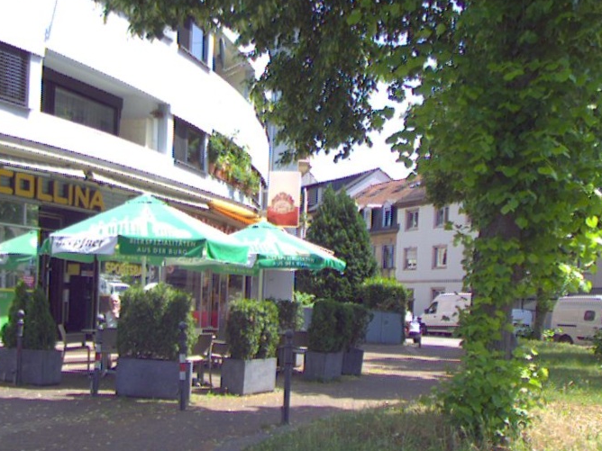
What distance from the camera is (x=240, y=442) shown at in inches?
293

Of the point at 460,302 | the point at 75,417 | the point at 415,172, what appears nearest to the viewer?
the point at 460,302

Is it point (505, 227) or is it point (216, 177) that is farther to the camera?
point (216, 177)

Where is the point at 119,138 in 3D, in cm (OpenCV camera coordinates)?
(-386, -179, 1885)

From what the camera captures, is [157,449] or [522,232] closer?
[157,449]

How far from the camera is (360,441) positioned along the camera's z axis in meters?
7.42

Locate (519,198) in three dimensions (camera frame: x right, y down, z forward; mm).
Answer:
(1854, -204, 8138)

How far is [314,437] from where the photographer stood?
7362 millimetres

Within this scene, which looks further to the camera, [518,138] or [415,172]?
[415,172]

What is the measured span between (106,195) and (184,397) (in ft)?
26.7

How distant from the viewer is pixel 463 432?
25.1 feet

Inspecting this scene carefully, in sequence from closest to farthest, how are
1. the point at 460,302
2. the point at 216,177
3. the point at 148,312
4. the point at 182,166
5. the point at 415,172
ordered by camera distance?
the point at 460,302 → the point at 415,172 → the point at 148,312 → the point at 182,166 → the point at 216,177

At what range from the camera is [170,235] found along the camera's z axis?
41.2 feet

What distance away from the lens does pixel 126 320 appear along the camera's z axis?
1153cm

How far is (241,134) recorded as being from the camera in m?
26.6

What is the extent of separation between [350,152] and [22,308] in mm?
5223

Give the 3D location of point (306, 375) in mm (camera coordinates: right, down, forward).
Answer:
(85, 2483, 15384)

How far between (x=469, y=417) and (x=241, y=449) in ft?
6.48

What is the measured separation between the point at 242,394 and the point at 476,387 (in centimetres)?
538

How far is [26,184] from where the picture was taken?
52.7 feet

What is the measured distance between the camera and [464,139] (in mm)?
8078

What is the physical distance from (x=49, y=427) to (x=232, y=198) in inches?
671

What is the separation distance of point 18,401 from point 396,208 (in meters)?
66.1
